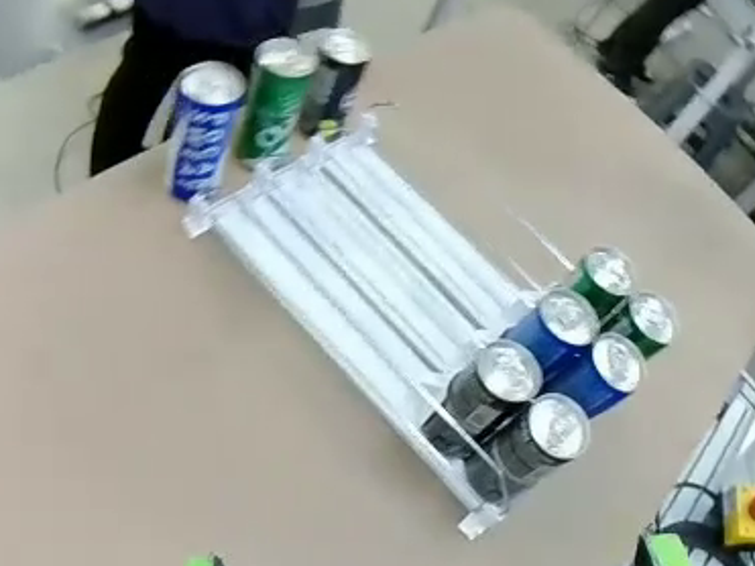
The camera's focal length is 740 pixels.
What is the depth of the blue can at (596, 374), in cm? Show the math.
True span ~ 4.5 cm
Endpoints: (581, 358), (620, 400)
Span in the image = sqrt((620 - 581)**2 + (400 - 358)**2) = 57 px
Distance from the camera = focal length * true span / span in the image = 740 * 4.5 / 57 = 58.4 cm
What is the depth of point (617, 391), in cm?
55.2
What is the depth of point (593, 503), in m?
0.67
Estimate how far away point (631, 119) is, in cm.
100.7
